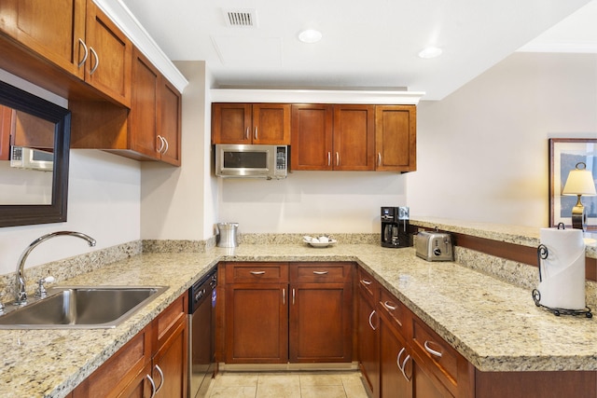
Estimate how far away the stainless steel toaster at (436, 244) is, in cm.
206.4
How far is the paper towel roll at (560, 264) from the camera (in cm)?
106.8
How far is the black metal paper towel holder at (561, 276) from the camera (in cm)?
111.0
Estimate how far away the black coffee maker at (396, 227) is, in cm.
270.1
